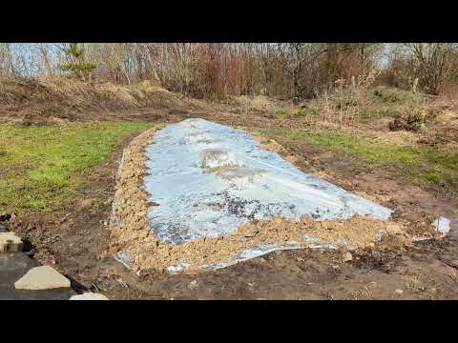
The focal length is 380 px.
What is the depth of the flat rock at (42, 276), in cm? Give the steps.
Edges: (13, 284), (70, 281)
Actual size ~ 38.1 cm
Apparent size = sqrt((70 - 13)**2 + (284 - 281)**2) = 57 px
Distance = focal length * actual size / apparent size = 380 * 38.1 / 57 = 254.0 cm
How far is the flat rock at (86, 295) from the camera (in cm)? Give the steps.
Edges: (68, 299), (109, 299)
Actual size ~ 25.4 cm
Apparent size = 109 - 68 = 41 px
Distance = focal length * actual size / apparent size = 380 * 25.4 / 41 = 235.4 cm
